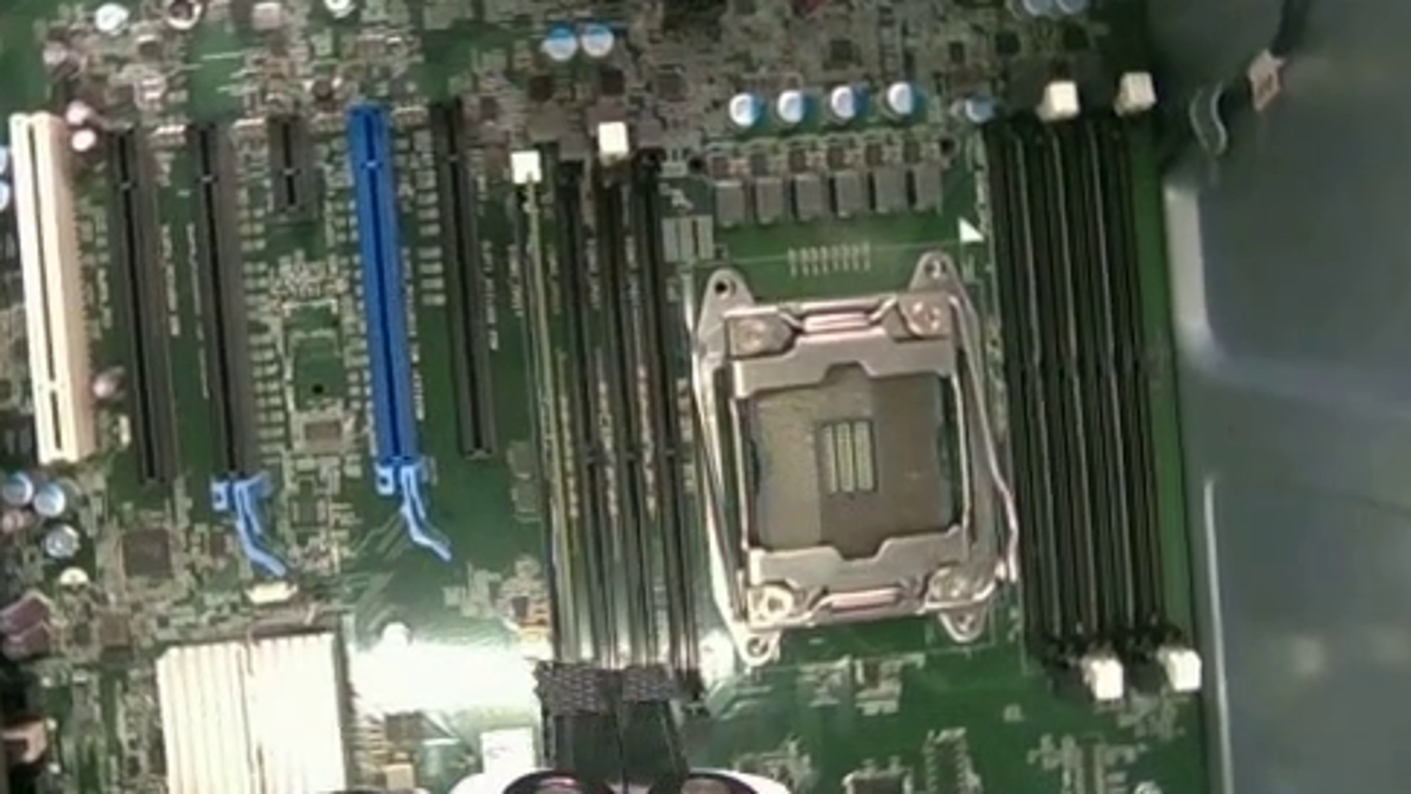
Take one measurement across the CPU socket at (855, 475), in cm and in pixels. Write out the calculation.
Real span ≈ 8.3 cm
Edges: (838, 300), (869, 619)
Span in the image = √((869 − 838)² + (619 − 300)²) = 321 px
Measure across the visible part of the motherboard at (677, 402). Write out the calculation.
Real span ≈ 30.5 cm
Edges: (5, 476), (1165, 349)
Span in the image = √((1165 − 5)² + (476 − 349)²) = 1167 px
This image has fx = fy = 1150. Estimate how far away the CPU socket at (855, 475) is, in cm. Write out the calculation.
Distance = focal length × real span ÷ span in the image = 1150 × 8.3 ÷ 321 = 29.7 cm
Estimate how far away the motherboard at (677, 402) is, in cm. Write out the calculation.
Distance = focal length × real span ÷ span in the image = 1150 × 30.5 ÷ 1167 = 30.1 cm
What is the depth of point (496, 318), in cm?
29.9
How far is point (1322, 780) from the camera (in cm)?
26.5
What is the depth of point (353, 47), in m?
0.298
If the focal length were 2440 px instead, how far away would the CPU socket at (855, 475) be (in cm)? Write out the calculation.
Distance = focal length × real span ÷ span in the image = 2440 × 8.3 ÷ 321 = 63.1 cm
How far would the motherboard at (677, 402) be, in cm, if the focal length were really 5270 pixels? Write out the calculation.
Distance = focal length × real span ÷ span in the image = 5270 × 30.5 ÷ 1167 = 137.7 cm
